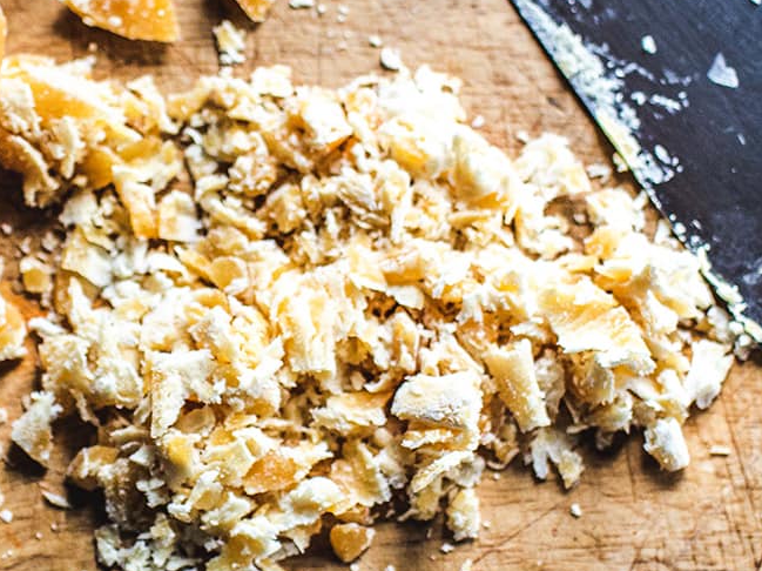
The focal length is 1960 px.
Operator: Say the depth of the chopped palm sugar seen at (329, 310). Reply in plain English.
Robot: Approximately 38.3cm.
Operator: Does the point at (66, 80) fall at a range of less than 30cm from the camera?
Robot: nope
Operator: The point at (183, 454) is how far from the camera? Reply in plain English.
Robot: That's 37.6cm.
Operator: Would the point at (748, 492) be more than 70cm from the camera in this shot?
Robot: nope
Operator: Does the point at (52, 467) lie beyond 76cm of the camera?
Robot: nope
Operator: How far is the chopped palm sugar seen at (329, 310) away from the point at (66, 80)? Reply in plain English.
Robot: Approximately 7.2cm.
